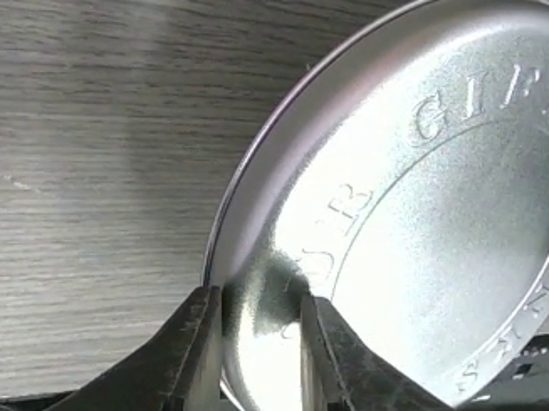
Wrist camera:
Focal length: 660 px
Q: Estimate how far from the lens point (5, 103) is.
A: Point (5, 103) sits about 17.1 centimetres away.
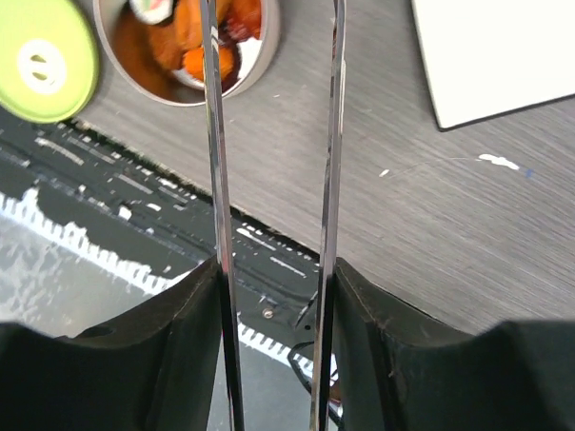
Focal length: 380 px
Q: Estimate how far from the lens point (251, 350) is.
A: Point (251, 350) sits about 40.8 centimetres away.
